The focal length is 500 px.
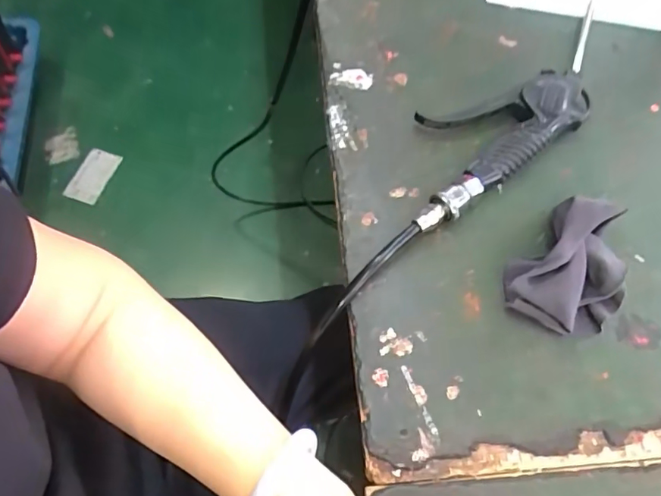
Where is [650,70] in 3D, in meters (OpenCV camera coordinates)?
(0.263, -0.147, 0.420)

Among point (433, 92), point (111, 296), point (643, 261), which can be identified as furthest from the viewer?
point (433, 92)

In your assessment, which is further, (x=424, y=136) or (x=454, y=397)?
(x=424, y=136)

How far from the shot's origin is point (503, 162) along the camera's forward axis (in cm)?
36.4

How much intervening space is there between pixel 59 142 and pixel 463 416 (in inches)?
45.61

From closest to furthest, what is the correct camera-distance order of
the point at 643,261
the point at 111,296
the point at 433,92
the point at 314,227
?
the point at 111,296 < the point at 643,261 < the point at 433,92 < the point at 314,227

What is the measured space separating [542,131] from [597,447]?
0.710 ft

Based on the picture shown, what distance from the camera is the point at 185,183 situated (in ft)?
3.865

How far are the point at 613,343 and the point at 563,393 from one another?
0.049 meters

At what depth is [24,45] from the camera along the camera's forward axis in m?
1.069

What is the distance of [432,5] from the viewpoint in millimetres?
422

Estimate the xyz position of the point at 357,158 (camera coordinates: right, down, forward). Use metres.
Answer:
(0.020, -0.069, 0.385)

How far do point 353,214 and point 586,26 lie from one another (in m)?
0.266

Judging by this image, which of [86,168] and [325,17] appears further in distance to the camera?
[86,168]

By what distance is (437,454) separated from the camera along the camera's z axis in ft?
1.009

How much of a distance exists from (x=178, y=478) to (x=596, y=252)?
0.362 metres

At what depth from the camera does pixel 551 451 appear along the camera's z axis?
30.8 centimetres

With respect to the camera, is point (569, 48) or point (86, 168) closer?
point (569, 48)

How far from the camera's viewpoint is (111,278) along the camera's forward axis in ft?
0.991

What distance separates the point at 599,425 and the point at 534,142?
19.4 cm

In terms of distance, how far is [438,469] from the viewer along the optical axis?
305mm

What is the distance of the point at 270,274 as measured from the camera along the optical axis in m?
1.185

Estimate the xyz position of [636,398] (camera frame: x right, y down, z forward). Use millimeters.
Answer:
(191, 94, 319)
